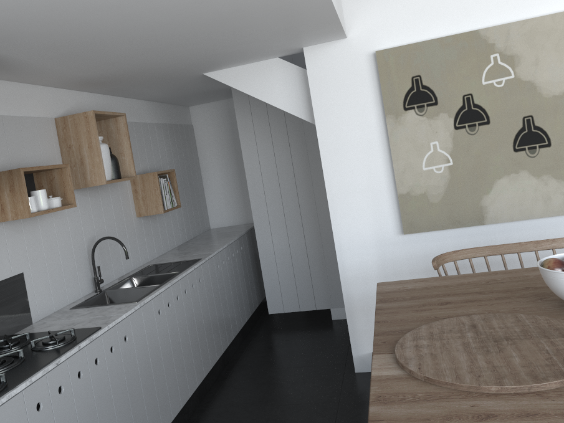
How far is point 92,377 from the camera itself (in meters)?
2.57

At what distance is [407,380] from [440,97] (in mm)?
2345

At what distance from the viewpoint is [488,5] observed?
3502mm

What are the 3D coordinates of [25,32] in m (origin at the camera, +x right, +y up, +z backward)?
(-1.08, 0.75, -2.20)

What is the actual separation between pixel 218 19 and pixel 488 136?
1.92 metres

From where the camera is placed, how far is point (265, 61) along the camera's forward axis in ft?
13.0

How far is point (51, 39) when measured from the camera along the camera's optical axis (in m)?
2.39

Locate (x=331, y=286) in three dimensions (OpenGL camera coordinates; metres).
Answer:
(0.45, -0.69, -5.17)

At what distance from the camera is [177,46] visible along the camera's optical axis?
3.00 metres

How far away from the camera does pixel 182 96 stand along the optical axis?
16.8 feet

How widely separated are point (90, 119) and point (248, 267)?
2509 mm

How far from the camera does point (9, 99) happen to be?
306 cm

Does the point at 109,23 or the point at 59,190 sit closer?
the point at 109,23

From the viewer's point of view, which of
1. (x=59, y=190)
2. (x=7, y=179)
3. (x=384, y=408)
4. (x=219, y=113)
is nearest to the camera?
(x=384, y=408)

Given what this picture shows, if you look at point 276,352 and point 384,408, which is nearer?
point 384,408

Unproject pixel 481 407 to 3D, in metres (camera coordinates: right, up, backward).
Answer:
(0.50, -0.49, -1.47)

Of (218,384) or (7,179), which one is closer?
(7,179)

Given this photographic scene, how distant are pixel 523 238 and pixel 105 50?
9.18 feet

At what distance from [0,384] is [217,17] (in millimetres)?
1829

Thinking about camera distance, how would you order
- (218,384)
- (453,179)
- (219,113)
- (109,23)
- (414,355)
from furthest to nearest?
(219,113) > (218,384) > (453,179) > (109,23) > (414,355)

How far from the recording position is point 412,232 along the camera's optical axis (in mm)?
3719

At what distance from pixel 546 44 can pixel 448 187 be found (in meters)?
1.03

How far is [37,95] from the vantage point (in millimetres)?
3333
